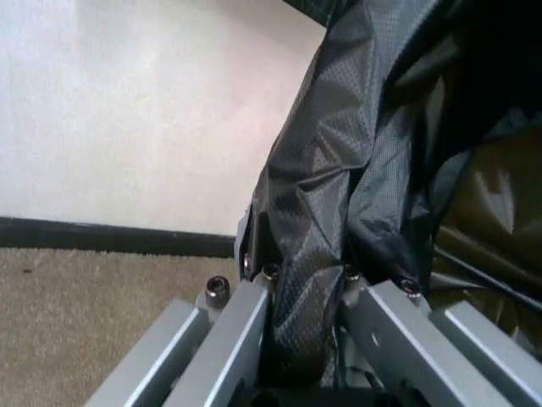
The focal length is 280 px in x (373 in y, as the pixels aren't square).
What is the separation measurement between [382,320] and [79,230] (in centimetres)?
48.7

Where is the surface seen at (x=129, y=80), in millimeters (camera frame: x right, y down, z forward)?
(-153, -102, 301)

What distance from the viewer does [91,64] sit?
0.279 metres

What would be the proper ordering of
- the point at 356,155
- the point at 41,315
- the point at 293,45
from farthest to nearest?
the point at 41,315
the point at 293,45
the point at 356,155

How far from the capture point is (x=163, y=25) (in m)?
0.273

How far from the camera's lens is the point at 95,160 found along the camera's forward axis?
35.7cm

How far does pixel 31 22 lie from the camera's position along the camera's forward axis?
24.3cm

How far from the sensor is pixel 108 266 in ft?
1.553

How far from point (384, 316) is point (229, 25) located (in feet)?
0.928

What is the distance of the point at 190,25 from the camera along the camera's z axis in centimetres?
28.2

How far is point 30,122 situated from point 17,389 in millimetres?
259

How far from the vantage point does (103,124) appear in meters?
0.326

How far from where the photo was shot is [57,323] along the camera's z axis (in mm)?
404

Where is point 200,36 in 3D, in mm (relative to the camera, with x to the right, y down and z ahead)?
(-73, -134, 291)

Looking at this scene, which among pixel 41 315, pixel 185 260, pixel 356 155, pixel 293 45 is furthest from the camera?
pixel 185 260

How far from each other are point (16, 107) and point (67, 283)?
0.230 meters

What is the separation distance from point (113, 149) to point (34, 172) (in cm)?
9.8

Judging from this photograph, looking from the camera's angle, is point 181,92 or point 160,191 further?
point 160,191

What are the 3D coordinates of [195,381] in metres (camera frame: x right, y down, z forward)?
(-0.016, 0.029, 0.060)

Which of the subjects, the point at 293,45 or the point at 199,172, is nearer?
the point at 293,45

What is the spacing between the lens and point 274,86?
0.360 m

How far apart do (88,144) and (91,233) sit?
154mm

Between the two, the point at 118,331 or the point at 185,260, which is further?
the point at 185,260
